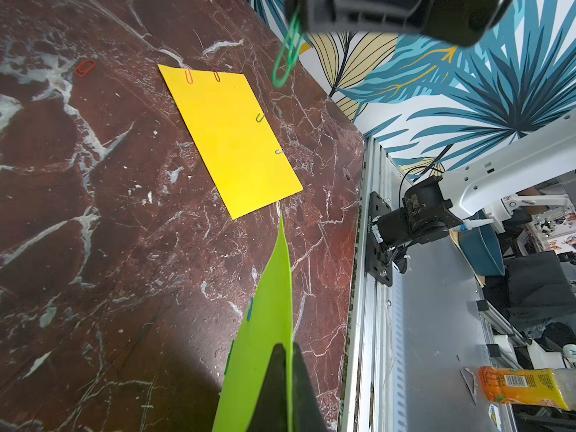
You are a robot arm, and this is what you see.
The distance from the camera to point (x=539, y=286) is 177.0 cm.
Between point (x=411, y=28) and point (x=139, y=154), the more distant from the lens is point (x=139, y=154).
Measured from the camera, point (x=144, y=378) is 19.5 cm away.
